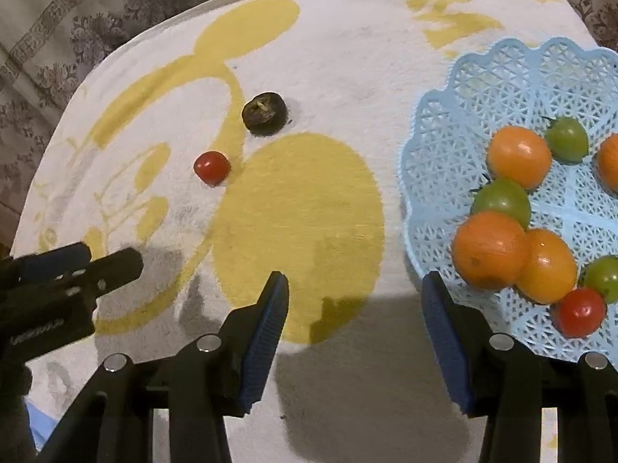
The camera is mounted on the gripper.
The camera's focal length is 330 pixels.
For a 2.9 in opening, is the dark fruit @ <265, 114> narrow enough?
Yes

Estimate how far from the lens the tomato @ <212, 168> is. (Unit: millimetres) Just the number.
248

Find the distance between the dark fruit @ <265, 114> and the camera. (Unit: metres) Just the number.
0.254

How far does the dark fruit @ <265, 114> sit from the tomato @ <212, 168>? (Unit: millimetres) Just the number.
61

